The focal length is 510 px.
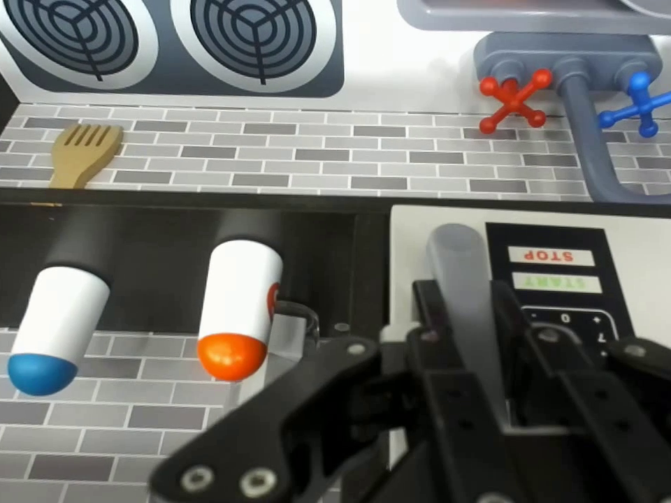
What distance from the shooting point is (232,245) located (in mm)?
229

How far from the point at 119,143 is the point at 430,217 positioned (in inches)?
11.85

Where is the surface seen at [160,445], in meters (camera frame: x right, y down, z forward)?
(-0.093, 0.104, 0.281)

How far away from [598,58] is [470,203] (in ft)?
0.703

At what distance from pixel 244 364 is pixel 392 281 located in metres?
0.069

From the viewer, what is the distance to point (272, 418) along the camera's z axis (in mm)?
97

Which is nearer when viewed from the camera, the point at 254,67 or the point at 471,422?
the point at 471,422

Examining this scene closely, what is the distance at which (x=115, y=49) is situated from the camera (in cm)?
40.0

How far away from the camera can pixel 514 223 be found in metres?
0.202

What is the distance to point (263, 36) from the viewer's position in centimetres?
38.0

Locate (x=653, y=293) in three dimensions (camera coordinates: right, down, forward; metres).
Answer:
(0.120, 0.016, 0.186)

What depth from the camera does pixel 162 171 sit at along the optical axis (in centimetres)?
39.9

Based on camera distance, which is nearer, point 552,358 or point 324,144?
point 552,358

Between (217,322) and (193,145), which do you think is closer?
(217,322)

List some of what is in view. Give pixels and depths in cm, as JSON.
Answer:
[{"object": "shelf", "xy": [147, 265], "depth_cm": 25.3}, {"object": "blue-topped shaker", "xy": [56, 332], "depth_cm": 24.0}, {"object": "grey handle", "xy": [460, 258], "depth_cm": 16.8}, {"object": "orange-topped shaker", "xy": [237, 307], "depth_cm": 21.6}]

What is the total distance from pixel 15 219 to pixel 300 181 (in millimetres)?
197

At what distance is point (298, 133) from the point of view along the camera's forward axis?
1.366 ft

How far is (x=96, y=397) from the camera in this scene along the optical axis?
0.968 ft
